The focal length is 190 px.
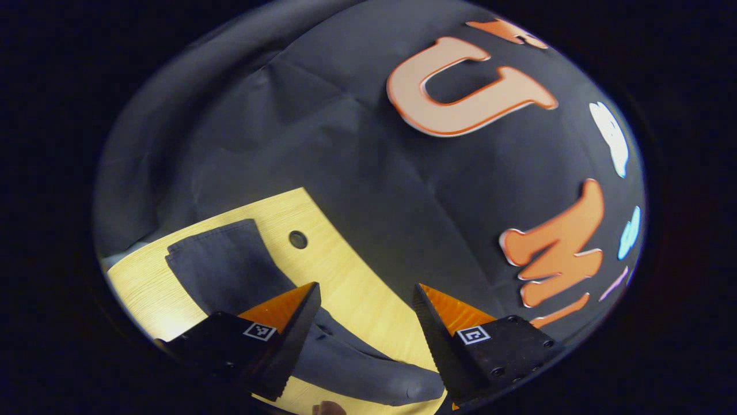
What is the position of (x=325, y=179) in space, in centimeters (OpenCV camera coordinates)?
(-12.2, -10.1, 49.6)

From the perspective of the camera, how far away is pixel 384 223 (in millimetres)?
462

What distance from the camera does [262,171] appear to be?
20.96 inches

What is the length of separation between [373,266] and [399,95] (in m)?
0.527

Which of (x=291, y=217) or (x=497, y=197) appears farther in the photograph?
(x=291, y=217)

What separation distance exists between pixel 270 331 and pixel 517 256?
453mm

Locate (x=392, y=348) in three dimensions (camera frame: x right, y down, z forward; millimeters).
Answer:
(68, 434, 377)

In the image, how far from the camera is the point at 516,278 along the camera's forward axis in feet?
1.059

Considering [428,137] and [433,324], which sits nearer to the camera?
[433,324]

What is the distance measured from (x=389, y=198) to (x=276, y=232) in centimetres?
29.6

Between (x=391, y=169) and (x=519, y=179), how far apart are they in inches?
10.52

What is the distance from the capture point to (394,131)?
34.5 cm

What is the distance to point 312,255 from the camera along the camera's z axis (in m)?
0.463

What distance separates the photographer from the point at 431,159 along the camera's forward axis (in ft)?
1.095

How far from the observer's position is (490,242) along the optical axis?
334 millimetres

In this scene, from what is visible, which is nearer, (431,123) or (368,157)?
(431,123)

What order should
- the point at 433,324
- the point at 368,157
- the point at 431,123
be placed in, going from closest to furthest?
the point at 433,324, the point at 431,123, the point at 368,157

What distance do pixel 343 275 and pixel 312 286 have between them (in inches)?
14.92

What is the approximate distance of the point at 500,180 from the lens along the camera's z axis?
0.912 feet

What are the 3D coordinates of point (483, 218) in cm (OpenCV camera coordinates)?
(23.4, 1.7, 32.5)

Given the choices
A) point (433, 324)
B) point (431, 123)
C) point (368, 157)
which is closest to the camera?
point (433, 324)

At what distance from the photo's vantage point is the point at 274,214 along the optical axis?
45.6cm

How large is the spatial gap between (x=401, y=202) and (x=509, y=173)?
244 mm
